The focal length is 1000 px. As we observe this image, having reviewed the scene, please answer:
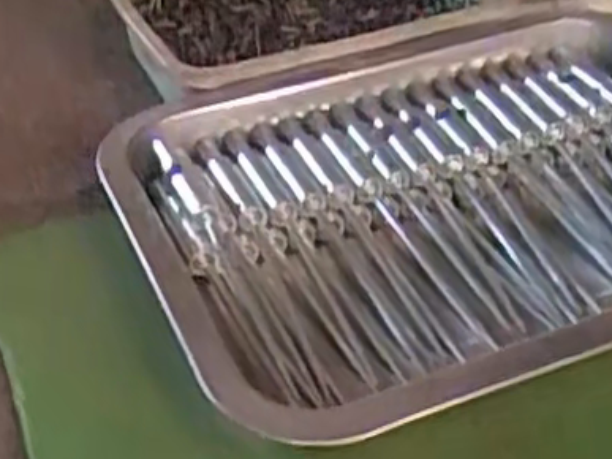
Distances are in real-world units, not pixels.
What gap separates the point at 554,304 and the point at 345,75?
137mm

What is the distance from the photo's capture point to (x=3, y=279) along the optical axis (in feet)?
1.28

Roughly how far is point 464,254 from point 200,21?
0.19 metres

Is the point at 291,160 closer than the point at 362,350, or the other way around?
the point at 362,350

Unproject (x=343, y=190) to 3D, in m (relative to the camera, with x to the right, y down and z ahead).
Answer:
(0.015, -0.015, 0.404)

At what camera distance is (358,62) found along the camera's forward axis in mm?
442

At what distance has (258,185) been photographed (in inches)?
15.85

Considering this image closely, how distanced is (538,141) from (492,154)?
0.02 meters

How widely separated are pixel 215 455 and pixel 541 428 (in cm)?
11.0

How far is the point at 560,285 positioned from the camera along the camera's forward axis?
0.39 m

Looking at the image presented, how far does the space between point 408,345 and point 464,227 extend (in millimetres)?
72

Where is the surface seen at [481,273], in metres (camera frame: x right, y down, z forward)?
(0.069, 0.017, 0.394)

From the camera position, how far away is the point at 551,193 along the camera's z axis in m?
0.43

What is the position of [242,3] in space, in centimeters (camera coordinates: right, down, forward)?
(-3.3, -11.7, 53.8)

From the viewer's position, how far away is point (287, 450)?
0.32 metres

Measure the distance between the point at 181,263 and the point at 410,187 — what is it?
10.2cm

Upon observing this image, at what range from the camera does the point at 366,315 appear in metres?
0.37

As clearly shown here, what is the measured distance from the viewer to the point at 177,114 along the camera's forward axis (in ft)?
1.36

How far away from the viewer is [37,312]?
0.38 m
